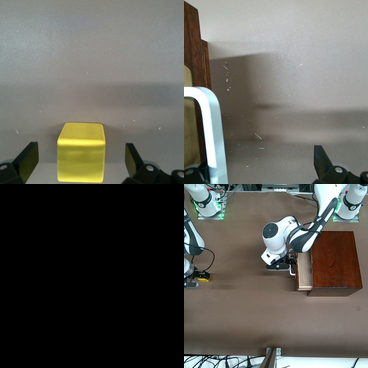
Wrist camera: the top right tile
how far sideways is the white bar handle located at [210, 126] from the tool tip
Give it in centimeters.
Left: 4.0 centimeters
